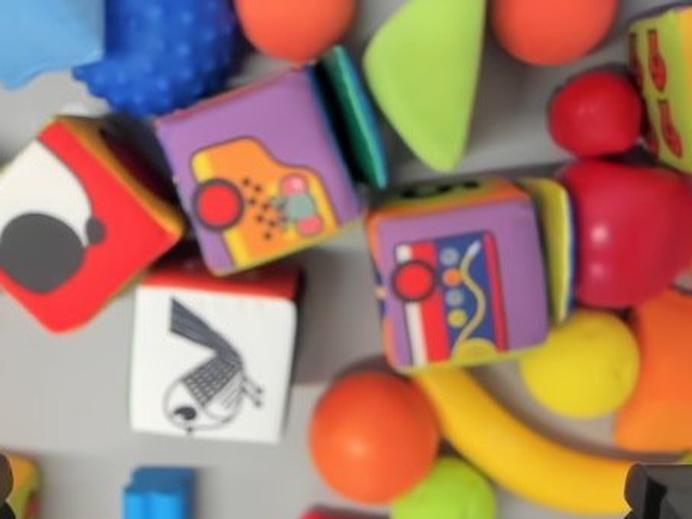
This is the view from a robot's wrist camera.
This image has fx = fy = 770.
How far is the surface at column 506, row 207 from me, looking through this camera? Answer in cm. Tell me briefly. Looks like 36.6 centimeters.
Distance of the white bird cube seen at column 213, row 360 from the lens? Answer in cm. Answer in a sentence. I'd estimate 37.8 centimeters.
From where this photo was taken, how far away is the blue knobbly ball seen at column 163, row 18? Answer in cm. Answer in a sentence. The blue knobbly ball seen at column 163, row 18 sits about 34.1 centimeters away.
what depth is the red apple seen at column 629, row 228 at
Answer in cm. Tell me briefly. Around 37.7 centimeters.
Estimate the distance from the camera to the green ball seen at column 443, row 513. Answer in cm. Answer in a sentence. I'd say 42.5 centimeters.
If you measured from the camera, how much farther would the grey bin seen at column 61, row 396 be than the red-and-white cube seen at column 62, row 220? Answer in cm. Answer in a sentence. The gap is 10.7 centimeters.
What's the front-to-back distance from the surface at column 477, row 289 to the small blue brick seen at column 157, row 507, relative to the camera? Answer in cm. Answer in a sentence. I'd say 7.4 centimeters.
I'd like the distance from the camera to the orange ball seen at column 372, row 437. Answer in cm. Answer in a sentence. It's roughly 40.4 centimeters from the lens.
